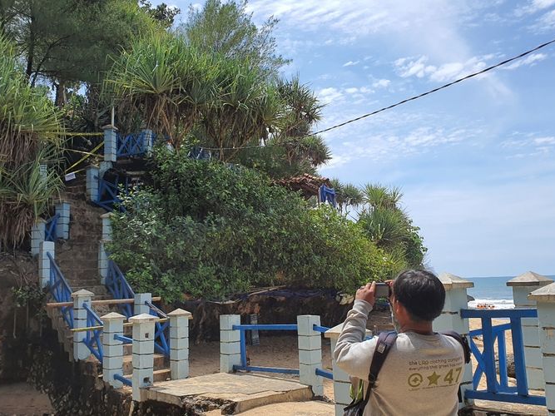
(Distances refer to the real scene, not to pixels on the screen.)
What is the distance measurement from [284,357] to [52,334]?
4.83 m

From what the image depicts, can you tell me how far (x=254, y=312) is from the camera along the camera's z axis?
1158 centimetres

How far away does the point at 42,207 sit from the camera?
434 inches

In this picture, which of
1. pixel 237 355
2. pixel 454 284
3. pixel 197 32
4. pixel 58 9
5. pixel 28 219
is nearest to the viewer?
pixel 454 284

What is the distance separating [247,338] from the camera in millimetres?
12400

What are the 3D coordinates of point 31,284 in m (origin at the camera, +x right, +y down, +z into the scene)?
(-4.94, 1.54, 10.24)

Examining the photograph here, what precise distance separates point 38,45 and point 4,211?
7.70 m

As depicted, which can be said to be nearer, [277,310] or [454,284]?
[454,284]

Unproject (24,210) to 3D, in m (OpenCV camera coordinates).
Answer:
(-5.38, 0.06, 10.86)

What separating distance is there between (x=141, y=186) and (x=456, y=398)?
11835 mm

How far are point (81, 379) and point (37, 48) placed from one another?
39.1 feet

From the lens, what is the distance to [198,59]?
43.3 feet

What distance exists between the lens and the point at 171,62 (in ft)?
42.2

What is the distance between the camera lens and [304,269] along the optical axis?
12092 millimetres

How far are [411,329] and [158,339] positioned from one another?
8263mm

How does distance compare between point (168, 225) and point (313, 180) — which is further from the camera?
point (313, 180)

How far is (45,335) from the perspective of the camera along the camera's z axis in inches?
390

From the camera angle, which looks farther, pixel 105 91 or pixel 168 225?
pixel 105 91

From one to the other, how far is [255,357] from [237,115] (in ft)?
21.5

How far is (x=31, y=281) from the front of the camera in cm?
1032

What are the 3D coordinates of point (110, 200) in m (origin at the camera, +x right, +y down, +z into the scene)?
(-4.59, -0.19, 14.00)

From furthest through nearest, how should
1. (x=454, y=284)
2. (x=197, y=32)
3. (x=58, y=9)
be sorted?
(x=197, y=32) > (x=58, y=9) > (x=454, y=284)

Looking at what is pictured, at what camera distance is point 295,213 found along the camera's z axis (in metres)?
12.6
